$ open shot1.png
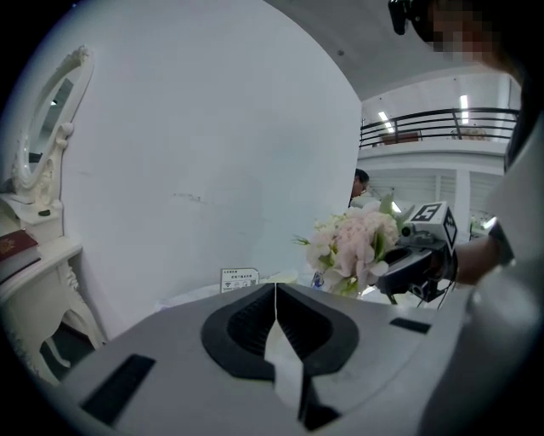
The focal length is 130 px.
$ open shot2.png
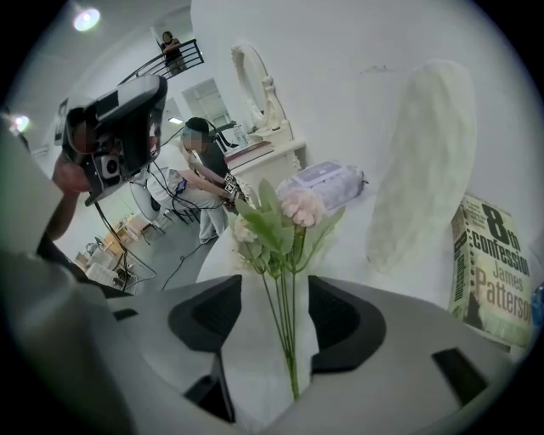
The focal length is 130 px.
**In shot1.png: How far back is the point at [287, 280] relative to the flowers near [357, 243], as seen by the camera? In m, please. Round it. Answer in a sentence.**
From the camera, the point at [287, 280] is more distant than the flowers near [357, 243] by 0.38 meters.

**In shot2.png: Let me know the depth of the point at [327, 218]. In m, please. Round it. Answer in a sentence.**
The point at [327, 218] lies at roughly 0.12 meters from the camera.

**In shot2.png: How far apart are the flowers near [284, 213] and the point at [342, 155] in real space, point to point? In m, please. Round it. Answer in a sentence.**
The direct distance between the flowers near [284, 213] and the point at [342, 155] works out to 0.53 meters.

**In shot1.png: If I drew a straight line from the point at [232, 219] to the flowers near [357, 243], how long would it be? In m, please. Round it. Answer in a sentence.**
The distance separating the point at [232, 219] and the flowers near [357, 243] is roughly 0.41 meters.

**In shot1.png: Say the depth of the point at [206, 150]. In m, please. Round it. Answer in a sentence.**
Relative to the camera, the point at [206, 150] sits at a depth of 0.37 meters.

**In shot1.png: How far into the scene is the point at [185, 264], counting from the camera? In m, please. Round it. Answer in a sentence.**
The point at [185, 264] lies at roughly 0.39 meters from the camera.

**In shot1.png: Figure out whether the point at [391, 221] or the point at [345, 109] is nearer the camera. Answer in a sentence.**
When the point at [345, 109] and the point at [391, 221] are compared by distance to the camera, the closer is the point at [391, 221].

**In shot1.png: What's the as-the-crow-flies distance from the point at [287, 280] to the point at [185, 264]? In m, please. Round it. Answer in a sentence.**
The actual distance between the point at [287, 280] and the point at [185, 264] is close to 0.40 meters.

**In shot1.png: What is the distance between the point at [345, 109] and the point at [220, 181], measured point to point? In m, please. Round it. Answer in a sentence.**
Going straight from the point at [345, 109] to the point at [220, 181] covers 0.89 meters.

